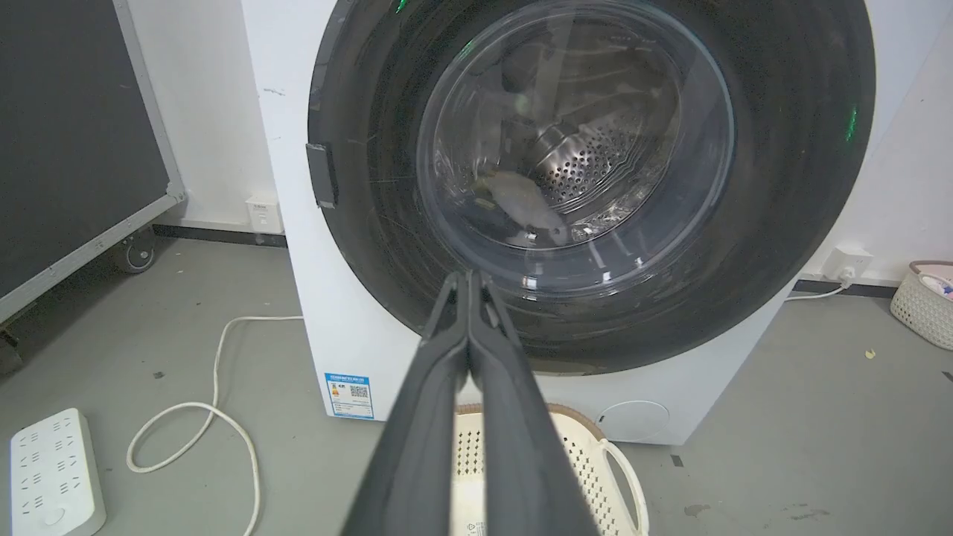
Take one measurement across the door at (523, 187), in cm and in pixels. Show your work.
Physical span ≈ 48.9 cm
Edge pixels: (314, 187), (852, 187)
Span in the image = 852 - 314 = 538 px
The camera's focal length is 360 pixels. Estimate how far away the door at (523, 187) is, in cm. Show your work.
Depth = focal length × physical span / span in the image = 360 × 48.9 / 538 = 32.7 cm
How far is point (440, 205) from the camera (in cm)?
41.3
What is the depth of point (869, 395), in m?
0.747
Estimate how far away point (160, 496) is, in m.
0.519
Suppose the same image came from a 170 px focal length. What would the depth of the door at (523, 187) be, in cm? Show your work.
Depth = focal length × physical span / span in the image = 170 × 48.9 / 538 = 15.5 cm
